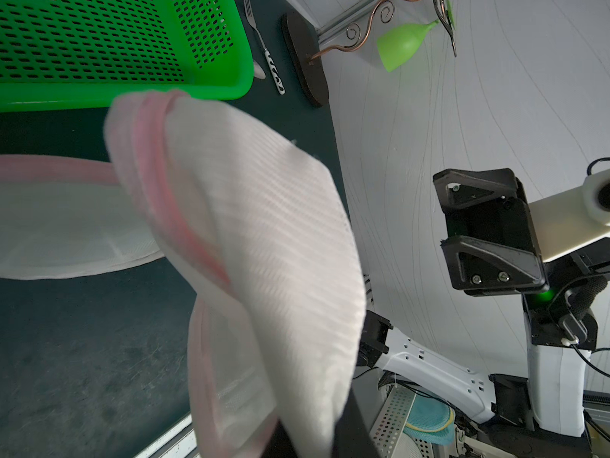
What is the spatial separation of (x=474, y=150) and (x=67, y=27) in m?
0.750

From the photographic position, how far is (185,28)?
1.215 feet

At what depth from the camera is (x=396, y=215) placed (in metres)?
0.741

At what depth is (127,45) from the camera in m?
0.322

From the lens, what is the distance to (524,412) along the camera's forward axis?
401mm

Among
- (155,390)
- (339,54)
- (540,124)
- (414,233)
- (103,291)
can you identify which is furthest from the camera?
(339,54)

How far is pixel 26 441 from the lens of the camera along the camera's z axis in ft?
0.768

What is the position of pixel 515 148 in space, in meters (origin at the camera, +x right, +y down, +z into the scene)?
(0.493, -0.176, 0.562)

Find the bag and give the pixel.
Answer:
[256,238]

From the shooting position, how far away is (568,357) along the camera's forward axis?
0.300m

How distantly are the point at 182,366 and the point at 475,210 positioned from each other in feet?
1.225

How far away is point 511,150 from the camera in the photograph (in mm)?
567

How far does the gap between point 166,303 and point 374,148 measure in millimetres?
653

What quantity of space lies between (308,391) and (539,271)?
0.219 metres

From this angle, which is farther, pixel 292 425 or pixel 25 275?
pixel 25 275

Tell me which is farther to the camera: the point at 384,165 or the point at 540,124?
the point at 384,165

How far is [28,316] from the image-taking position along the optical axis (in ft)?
0.789

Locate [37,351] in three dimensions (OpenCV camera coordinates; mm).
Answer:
(-232, 100, 243)
